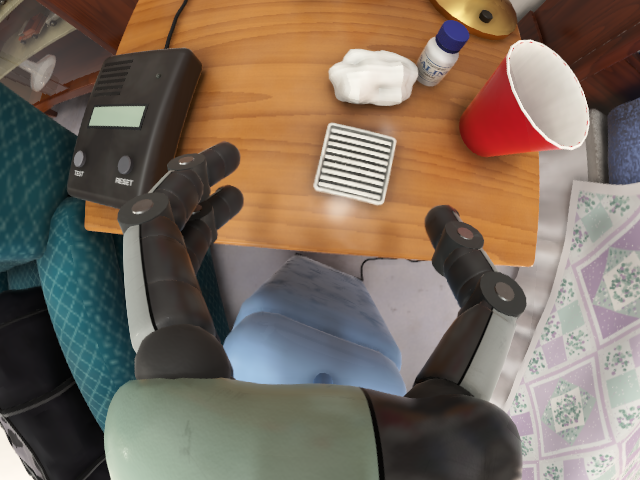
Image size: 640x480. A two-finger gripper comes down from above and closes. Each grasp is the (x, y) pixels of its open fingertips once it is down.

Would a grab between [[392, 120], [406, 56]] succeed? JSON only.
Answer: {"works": false, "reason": "blocked"}

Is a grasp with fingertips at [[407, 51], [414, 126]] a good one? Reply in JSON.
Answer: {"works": false, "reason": "slips"}

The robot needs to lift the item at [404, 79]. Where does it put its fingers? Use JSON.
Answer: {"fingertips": [[371, 47], [371, 120]]}

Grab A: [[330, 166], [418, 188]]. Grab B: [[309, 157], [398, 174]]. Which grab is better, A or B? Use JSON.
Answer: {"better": "B", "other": "finger_hits_object"}

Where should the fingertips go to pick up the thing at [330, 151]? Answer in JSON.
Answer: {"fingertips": [[309, 155], [398, 176]]}

